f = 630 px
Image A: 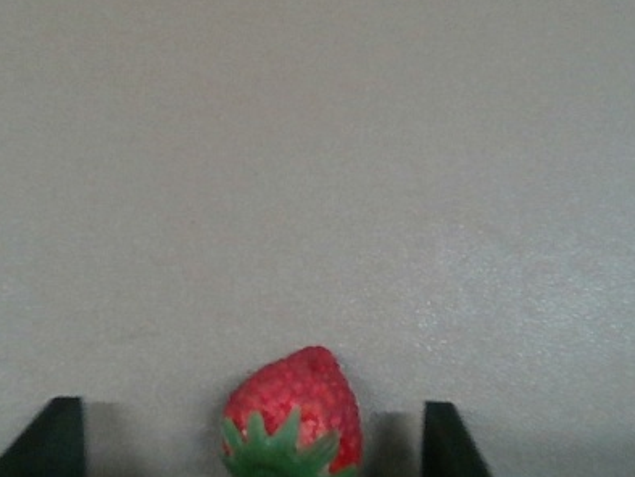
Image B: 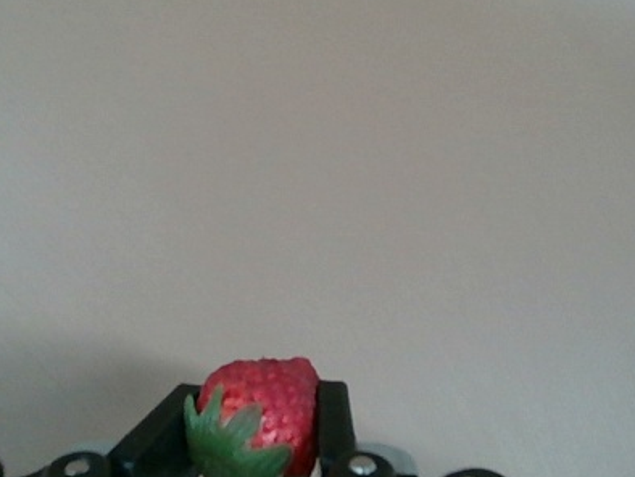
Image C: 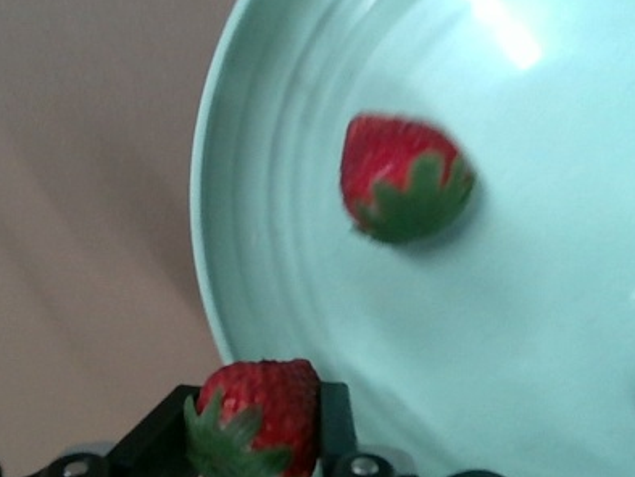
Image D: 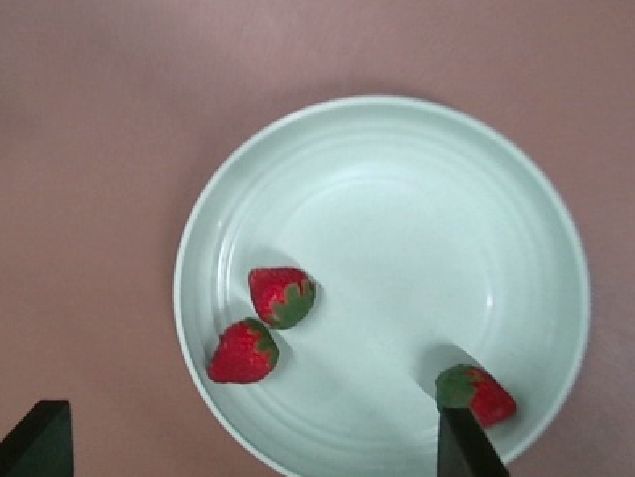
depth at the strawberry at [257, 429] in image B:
13.1 centimetres
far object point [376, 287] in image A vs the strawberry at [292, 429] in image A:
Point [376, 287] in image A
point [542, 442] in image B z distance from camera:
24.5 centimetres
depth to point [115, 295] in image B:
23.4 centimetres
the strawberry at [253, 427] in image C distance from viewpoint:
12.9 centimetres
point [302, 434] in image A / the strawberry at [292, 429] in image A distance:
0.2 centimetres
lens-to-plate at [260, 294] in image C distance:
17.4 centimetres
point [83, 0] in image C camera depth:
19.7 centimetres
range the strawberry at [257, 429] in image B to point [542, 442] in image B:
15.6 centimetres
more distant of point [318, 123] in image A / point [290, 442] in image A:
Point [318, 123] in image A
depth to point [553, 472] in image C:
16.5 centimetres
